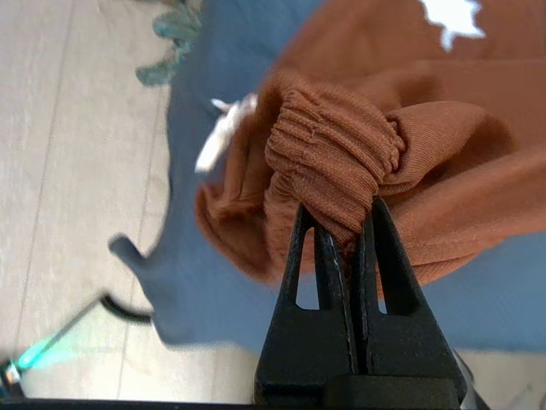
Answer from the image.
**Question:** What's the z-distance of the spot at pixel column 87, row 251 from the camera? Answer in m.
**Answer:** It's roughly 0.831 m from the lens.

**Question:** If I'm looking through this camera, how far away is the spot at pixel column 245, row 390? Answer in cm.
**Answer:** The spot at pixel column 245, row 390 sits about 88.8 cm away.

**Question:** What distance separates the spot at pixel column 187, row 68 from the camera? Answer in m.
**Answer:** Maybe 0.396 m.

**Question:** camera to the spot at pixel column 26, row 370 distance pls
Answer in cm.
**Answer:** The depth is 78.8 cm.

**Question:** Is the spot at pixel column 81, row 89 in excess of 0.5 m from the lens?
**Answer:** yes

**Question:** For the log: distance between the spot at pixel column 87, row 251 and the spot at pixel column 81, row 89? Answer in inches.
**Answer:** They're about 13.9 in apart.

